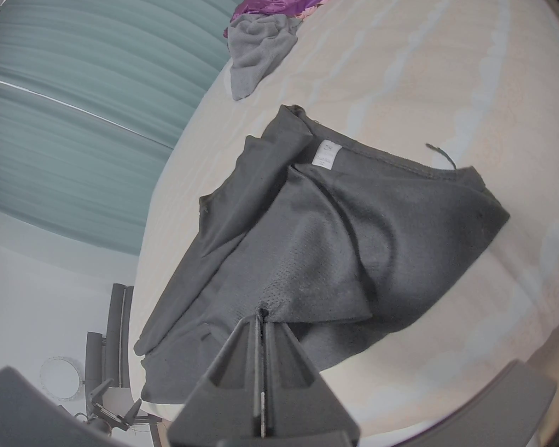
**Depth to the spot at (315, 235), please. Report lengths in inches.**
4.3 inches, roughly.

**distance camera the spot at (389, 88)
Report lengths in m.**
Depth: 0.115 meters.

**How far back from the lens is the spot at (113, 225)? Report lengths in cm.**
It's roughly 165.8 centimeters from the lens.

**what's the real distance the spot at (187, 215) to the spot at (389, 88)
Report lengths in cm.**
37.6 centimeters or so.

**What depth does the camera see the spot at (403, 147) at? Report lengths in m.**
Its depth is about 0.101 meters.

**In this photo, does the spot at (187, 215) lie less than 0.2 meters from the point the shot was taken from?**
no

